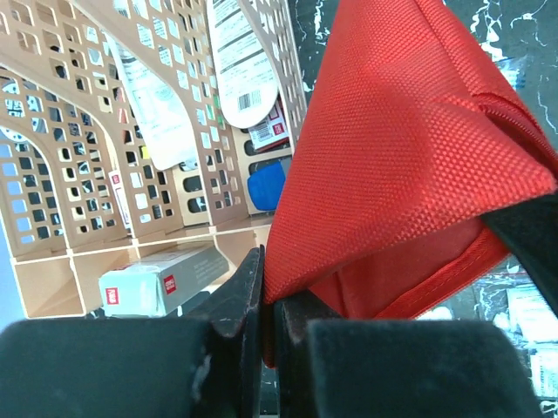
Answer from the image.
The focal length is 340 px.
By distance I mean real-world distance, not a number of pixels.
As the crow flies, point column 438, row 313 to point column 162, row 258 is 26.0 cm.
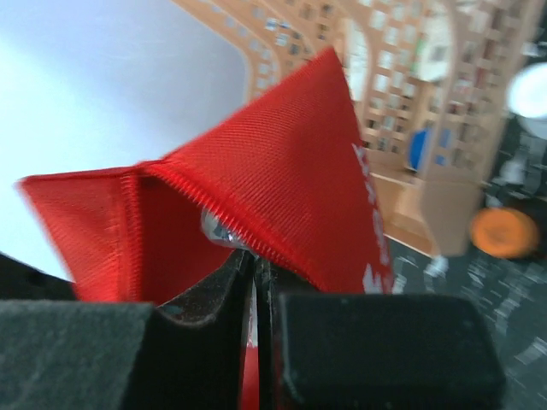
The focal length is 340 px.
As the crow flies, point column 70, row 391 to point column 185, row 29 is 59.8 cm.
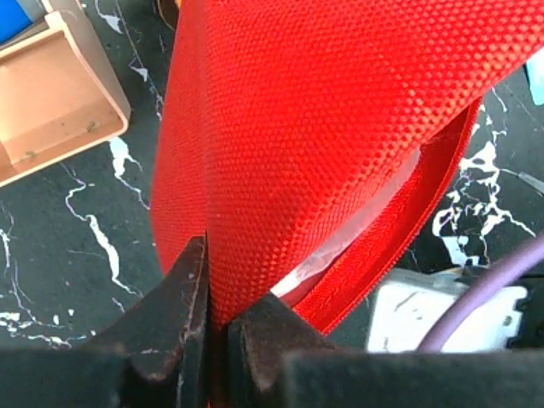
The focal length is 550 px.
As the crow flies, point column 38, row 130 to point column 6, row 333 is 14.8 cm.
